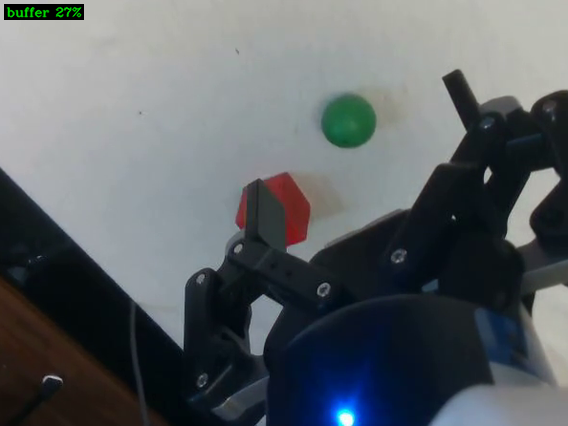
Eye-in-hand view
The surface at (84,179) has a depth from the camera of 58.7 cm.
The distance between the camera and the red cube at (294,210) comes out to 53.6 cm.
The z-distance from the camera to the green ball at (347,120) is 45.3 cm.
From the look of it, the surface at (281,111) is 49.9 cm from the camera.
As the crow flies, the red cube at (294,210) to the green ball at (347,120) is 11.5 cm.
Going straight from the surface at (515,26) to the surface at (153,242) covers 41.5 cm.
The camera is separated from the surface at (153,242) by 64.2 cm.
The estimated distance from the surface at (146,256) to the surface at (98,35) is 26.9 cm.
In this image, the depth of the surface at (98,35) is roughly 47.2 cm.
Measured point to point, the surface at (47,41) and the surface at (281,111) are 19.9 cm apart.
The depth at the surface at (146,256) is 66.1 cm.
